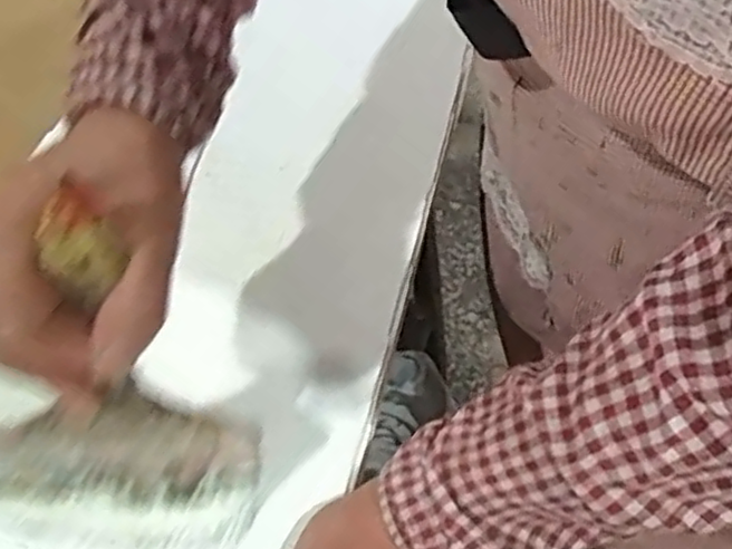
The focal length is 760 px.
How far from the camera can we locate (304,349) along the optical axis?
17.11 inches

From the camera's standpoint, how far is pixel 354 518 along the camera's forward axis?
358 millimetres

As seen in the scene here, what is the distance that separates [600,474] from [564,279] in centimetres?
17.2

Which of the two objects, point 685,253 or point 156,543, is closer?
point 685,253

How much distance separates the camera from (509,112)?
1.285 ft

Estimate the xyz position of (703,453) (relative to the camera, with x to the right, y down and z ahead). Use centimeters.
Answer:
(11.8, 6.2, 25.8)

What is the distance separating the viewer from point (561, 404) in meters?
0.299

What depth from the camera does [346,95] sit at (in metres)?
0.673

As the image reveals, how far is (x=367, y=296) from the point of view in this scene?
450 mm

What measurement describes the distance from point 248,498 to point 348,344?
0.327 ft

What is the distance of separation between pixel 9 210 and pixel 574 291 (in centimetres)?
29.6

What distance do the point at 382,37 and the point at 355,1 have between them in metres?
0.038

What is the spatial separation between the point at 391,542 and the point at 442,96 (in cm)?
32.8

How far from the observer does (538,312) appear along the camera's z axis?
51.3cm

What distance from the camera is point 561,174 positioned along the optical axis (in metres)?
0.377

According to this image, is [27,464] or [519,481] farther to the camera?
[27,464]

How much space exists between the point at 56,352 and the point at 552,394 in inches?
7.37

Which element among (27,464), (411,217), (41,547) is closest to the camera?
(27,464)

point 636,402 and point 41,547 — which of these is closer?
point 636,402

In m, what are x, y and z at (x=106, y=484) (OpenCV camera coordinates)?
(-0.117, 0.095, 0.362)

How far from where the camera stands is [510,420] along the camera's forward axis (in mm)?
320

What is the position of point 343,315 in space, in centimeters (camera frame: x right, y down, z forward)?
(-1.2, 2.3, 44.4)

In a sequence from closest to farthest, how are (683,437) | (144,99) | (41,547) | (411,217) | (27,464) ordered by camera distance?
(683,437) < (144,99) < (27,464) < (41,547) < (411,217)
